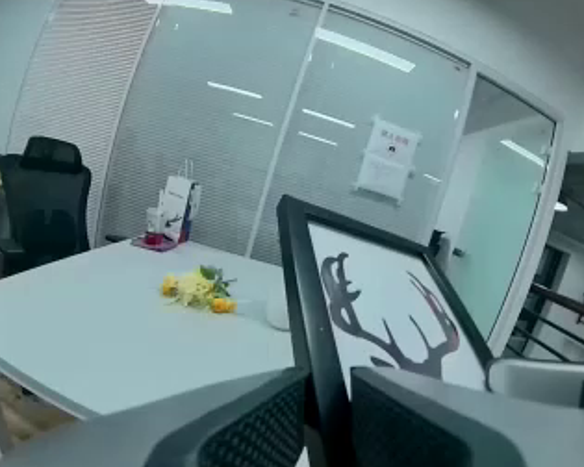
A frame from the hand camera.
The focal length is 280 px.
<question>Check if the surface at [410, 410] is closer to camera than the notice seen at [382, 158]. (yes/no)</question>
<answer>Yes</answer>
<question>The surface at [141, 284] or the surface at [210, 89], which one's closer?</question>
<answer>The surface at [141, 284]</answer>
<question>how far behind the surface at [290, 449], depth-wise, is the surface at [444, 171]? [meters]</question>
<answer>Around 1.58 m</answer>
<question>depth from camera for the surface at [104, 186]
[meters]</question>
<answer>Around 1.81 m</answer>
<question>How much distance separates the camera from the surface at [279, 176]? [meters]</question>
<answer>Around 1.73 m</answer>
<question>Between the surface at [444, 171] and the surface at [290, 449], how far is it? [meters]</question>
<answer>Around 1.95 m</answer>
